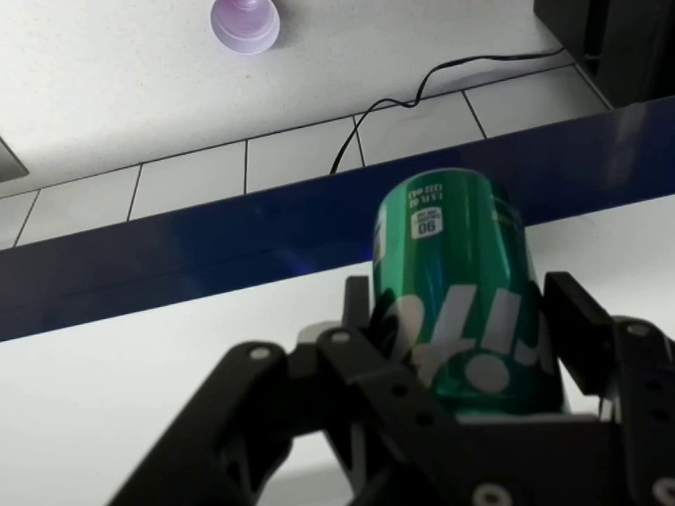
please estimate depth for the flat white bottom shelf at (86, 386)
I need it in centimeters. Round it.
31 centimeters
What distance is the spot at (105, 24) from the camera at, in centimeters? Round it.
80 centimeters
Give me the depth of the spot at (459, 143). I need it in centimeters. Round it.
84 centimeters
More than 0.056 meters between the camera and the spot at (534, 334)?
yes
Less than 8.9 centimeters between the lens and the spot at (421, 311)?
no
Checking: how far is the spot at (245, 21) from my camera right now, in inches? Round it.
29 inches
